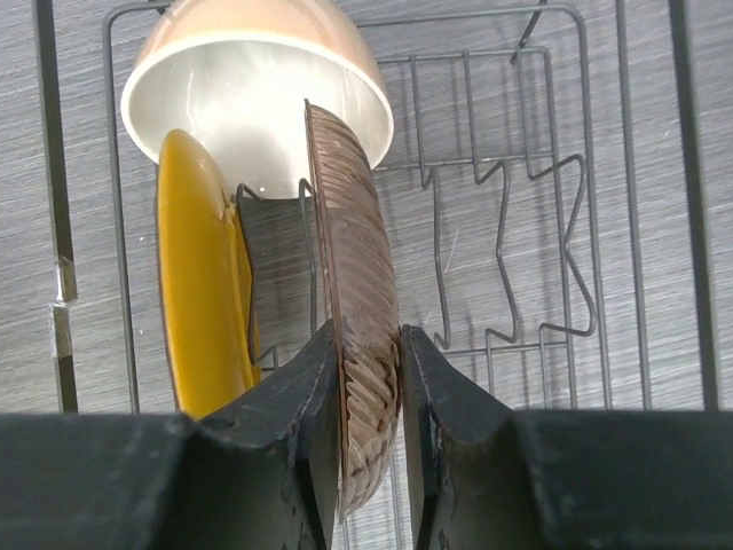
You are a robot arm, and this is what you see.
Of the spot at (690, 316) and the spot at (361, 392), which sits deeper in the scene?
The spot at (690, 316)
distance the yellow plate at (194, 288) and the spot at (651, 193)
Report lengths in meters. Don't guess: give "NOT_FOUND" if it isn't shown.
0.271 m
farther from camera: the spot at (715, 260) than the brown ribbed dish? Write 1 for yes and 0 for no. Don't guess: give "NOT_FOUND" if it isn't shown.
1
